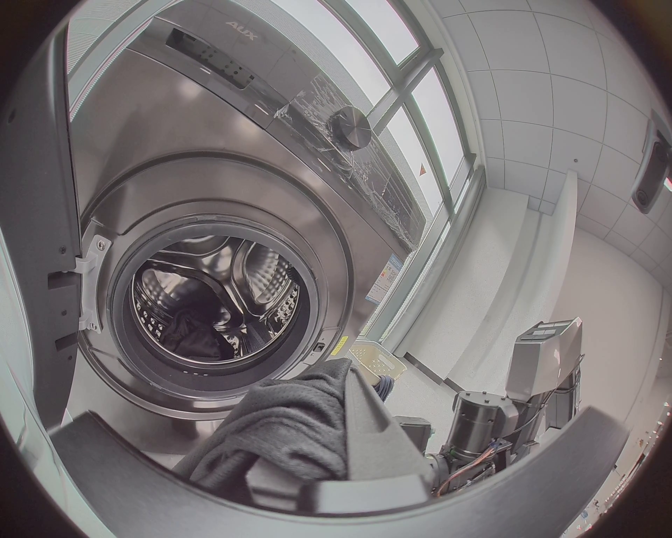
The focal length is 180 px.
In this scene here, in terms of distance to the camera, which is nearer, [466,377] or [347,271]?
[347,271]

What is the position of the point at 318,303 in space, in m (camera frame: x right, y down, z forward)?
(-0.029, 0.059, 0.307)

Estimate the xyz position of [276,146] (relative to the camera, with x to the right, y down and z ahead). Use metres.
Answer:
(-0.065, -0.135, 0.173)

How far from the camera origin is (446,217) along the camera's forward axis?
6.570ft

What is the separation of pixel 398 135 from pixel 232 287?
153.1 cm

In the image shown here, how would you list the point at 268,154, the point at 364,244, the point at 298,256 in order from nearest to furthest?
the point at 268,154
the point at 298,256
the point at 364,244

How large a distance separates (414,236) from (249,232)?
32.9 centimetres

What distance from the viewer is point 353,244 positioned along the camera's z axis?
11.63 inches

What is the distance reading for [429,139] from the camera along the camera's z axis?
1340 mm

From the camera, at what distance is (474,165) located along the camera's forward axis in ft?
6.518

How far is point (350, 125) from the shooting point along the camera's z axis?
0.192 metres

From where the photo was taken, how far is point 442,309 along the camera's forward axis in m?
2.041

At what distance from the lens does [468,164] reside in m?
1.923

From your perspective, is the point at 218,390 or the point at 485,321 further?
the point at 485,321

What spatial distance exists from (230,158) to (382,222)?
0.248 meters

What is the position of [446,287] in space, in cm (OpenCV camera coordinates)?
(141.3, 23.7, 208.4)

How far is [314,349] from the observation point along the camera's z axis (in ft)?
1.153

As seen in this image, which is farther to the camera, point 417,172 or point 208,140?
point 417,172

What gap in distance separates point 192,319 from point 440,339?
2398mm

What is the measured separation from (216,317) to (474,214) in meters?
2.992

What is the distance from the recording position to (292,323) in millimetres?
358

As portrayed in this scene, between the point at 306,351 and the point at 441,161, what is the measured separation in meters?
2.192

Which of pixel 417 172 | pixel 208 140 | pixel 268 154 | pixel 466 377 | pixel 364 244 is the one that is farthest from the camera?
pixel 466 377
